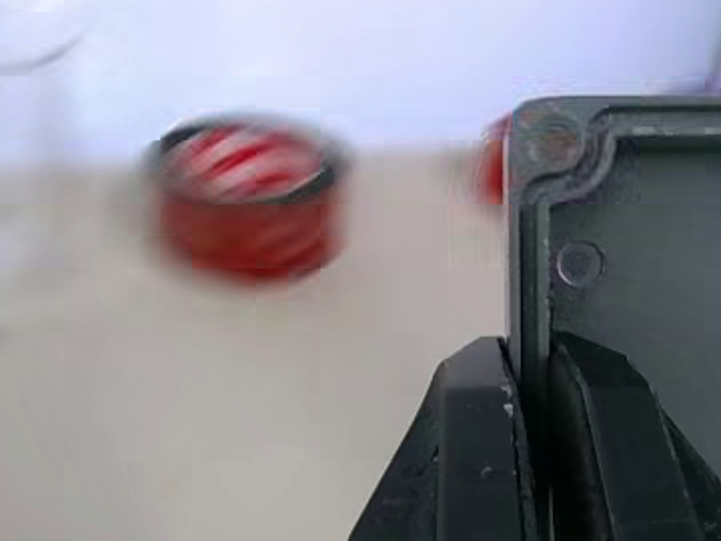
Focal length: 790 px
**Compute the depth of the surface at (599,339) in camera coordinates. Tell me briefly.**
About 10.0 cm.

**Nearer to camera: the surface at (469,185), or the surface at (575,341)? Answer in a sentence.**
The surface at (575,341) sits closer.

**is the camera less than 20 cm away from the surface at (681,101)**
Yes

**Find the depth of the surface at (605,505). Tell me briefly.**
Maybe 6.1 cm.

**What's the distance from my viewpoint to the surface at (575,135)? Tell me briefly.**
Somewhere near 8.5 cm.

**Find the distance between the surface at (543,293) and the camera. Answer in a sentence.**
The depth is 8.6 cm.

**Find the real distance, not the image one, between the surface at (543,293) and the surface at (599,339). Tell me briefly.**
Around 1.9 cm.

